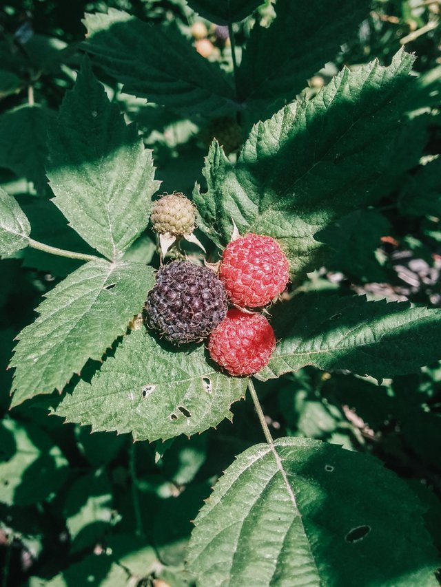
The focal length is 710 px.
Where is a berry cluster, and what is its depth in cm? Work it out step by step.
Pixel: (210, 294)
Edges: (160, 199), (262, 367)
Span in pixels = √((262 − 160)² + (367 − 199)²) = 197 px
True span ≈ 3.3 cm
Depth = focal length × true span ÷ span in pixels = 710 × 3.3 ÷ 197 = 11.9 cm
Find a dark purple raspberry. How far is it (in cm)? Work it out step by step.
Pixel: (185, 302)
Edges: (160, 333), (211, 270)
Span in pixels = √((211 − 160)² + (333 − 270)²) = 81 px
True span ≈ 1.3 cm
Depth = focal length × true span ÷ span in pixels = 710 × 1.3 ÷ 81 = 11.4 cm
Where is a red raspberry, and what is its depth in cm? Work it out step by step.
Pixel: (253, 270)
Edges: (249, 307), (258, 235)
Span in pixels = √((258 − 249)² + (307 − 235)²) = 73 px
True span ≈ 1.2 cm
Depth = focal length × true span ÷ span in pixels = 710 × 1.2 ÷ 73 = 11.7 cm
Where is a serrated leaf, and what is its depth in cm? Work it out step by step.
Pixel: (307, 162)
Edges: (216, 243), (413, 59)
Span in pixels = √((413 − 216)² + (243 − 59)²) = 270 px
True span ≈ 4.6 cm
Depth = focal length × true span ÷ span in pixels = 710 × 4.6 ÷ 270 = 12.1 cm
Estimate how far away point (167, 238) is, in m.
0.12
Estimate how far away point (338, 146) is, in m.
0.12
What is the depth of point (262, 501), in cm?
11.9
